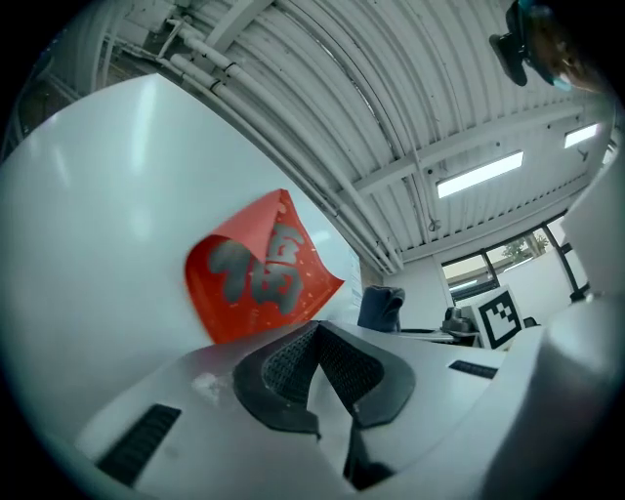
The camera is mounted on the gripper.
Need the farther of point <329, 201> and point <237, 326> from the camera. Reply in plain English.
Answer: Point <329, 201> is further.
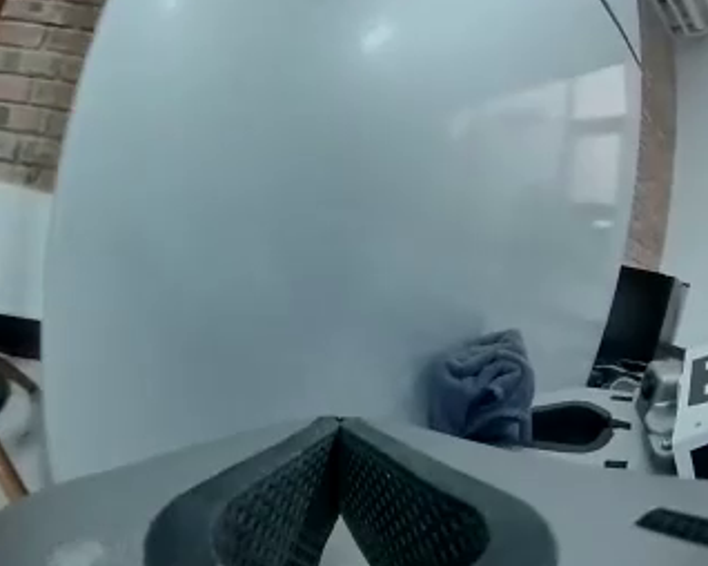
Need the farther of point <361, 154> and point <96, 34> from the camera. Reply in plain English.
Answer: Point <361, 154> is further.
